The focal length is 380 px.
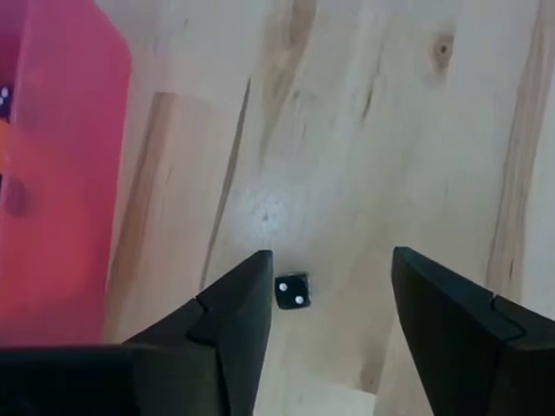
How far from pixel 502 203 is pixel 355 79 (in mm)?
85

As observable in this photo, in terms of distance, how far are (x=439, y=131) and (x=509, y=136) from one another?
1.18 inches

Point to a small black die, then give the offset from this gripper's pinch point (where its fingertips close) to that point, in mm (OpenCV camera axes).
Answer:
[293, 292], offset (-12, 17, 46)

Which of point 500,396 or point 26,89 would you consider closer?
point 500,396

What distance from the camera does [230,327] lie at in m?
0.066

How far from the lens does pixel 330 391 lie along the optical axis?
0.163 metres

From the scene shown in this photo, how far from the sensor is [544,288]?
0.151 meters

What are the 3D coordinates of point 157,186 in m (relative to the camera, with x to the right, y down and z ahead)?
(-0.056, -0.010, 0.180)

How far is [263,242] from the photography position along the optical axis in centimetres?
17.1

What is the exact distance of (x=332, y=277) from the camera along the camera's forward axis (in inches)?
6.51

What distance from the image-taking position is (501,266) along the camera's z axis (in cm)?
15.4

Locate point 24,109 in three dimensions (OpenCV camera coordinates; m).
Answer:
(-0.076, -0.030, 0.119)

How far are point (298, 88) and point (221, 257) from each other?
85 mm

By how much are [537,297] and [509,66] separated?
0.333 ft

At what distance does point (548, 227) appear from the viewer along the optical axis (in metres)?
0.152

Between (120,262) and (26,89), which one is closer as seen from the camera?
(26,89)

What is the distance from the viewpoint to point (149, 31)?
0.186 meters

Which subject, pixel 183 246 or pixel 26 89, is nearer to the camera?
pixel 26 89
